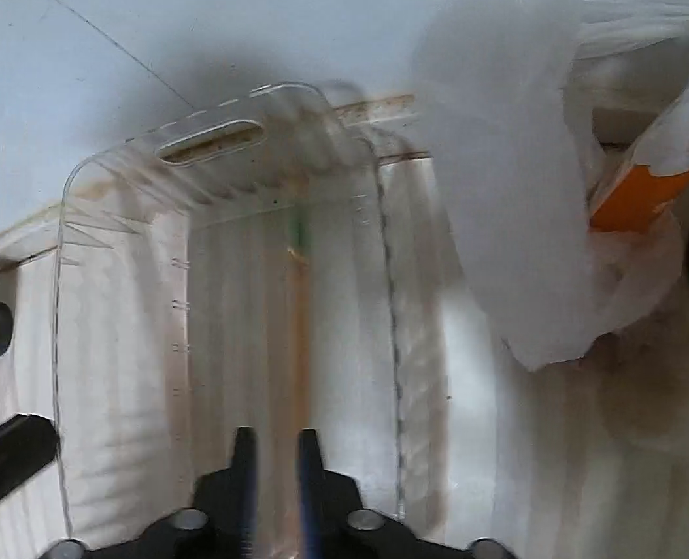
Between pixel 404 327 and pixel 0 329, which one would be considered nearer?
pixel 404 327

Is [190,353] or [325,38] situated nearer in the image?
[325,38]

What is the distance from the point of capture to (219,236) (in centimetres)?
25.8

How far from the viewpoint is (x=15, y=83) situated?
0.13 meters

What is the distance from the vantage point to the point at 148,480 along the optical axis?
238 mm

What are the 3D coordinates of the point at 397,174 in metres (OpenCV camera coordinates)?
(0.032, -0.063, 0.235)

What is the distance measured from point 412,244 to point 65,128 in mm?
205

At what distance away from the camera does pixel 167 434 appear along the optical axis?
0.24 meters

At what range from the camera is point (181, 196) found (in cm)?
25.2

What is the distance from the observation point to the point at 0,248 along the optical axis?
0.27 meters

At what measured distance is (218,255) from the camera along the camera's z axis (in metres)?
0.26

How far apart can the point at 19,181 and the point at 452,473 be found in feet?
1.08

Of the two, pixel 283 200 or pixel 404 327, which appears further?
pixel 283 200

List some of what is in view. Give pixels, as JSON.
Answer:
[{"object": "clear plastic tray", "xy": [95, 313]}]

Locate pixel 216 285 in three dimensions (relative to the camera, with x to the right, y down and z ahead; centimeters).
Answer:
(-8.3, 0.3, 25.3)

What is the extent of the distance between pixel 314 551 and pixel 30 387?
359 mm

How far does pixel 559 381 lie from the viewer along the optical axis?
195 millimetres

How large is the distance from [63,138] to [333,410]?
0.22 m
